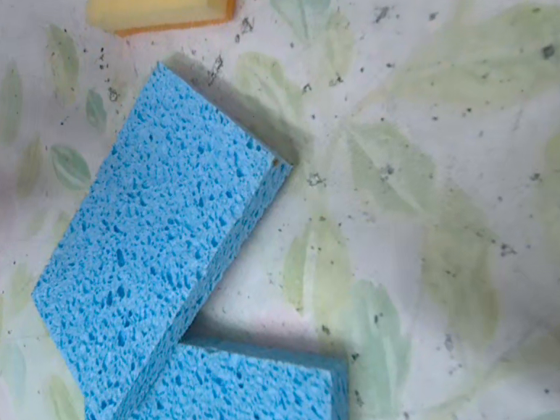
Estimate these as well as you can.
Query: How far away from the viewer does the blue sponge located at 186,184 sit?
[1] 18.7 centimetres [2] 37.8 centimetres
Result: [1] 18.7 centimetres
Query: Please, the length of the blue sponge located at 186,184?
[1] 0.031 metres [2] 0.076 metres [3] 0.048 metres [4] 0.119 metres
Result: [4] 0.119 metres
